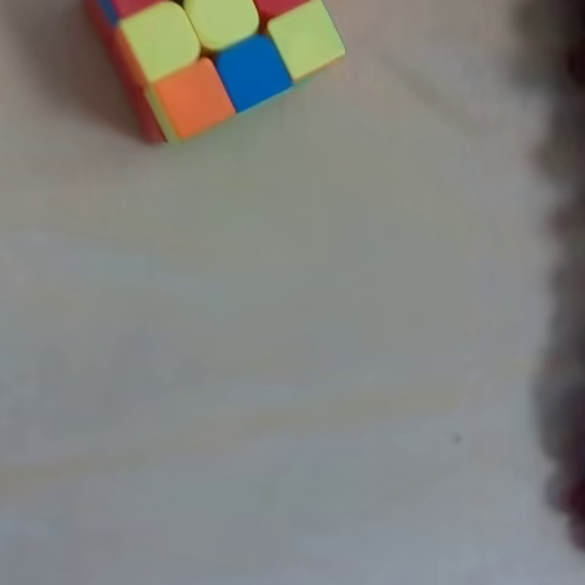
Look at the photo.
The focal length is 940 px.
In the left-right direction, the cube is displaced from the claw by 1.6 centimeters left.
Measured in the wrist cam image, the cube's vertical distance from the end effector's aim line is 2.5 centimeters up.
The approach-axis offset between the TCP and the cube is 16.8 centimeters.
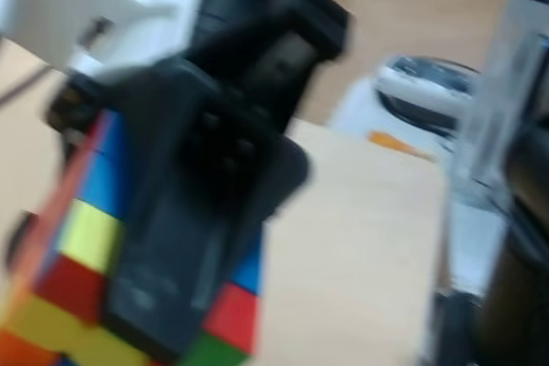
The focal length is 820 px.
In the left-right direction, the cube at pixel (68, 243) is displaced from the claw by 2.6 centimeters left.
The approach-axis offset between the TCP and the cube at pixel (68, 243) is 5.8 centimeters.
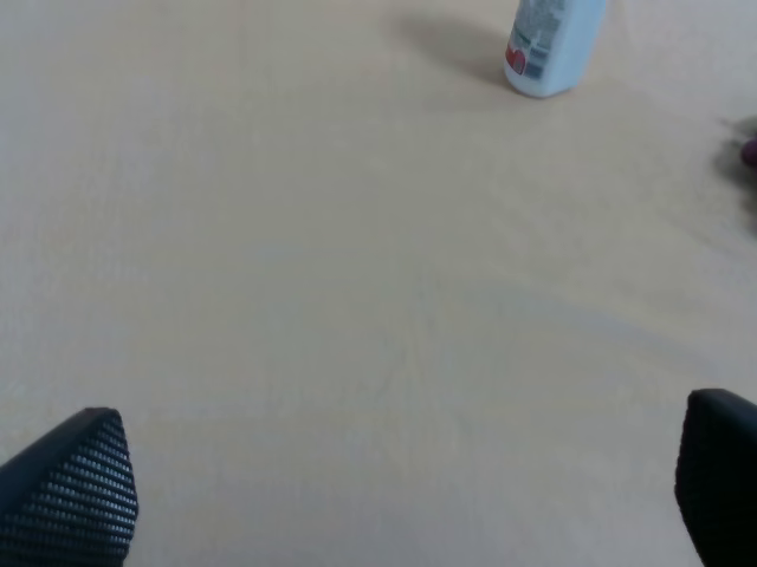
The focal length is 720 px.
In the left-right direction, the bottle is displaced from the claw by 11.6 centimeters right.
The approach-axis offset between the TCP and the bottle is 41.8 centimeters.
